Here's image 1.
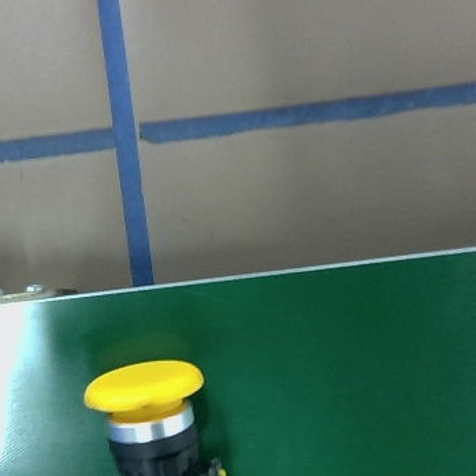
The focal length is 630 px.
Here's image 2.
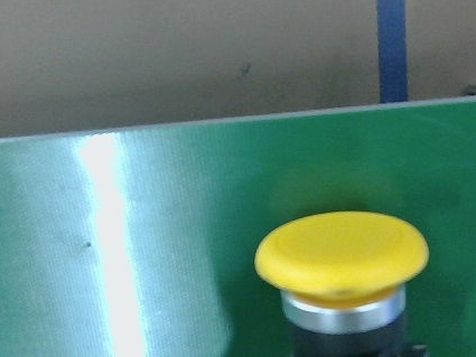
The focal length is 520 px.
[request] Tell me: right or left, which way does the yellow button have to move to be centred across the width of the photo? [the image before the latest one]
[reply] right
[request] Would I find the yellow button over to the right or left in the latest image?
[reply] right
